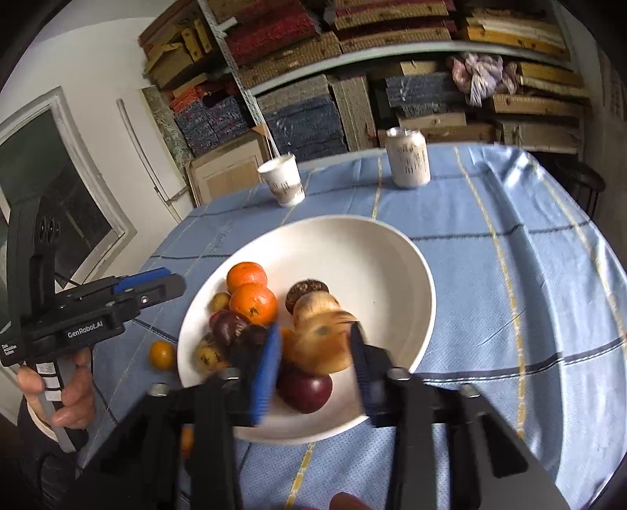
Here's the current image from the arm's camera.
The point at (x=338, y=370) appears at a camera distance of 13.8 centimeters.
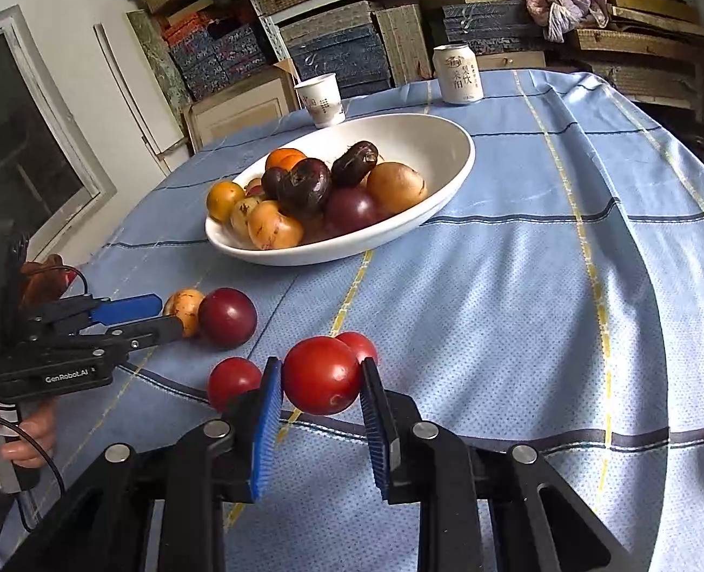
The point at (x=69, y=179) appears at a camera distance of 99.6 centimeters.
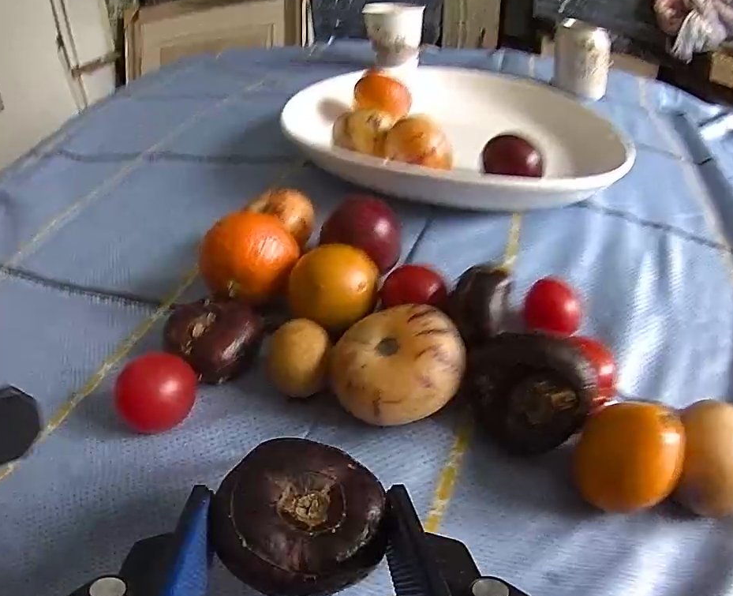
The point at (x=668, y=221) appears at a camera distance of 29.5 centimeters.
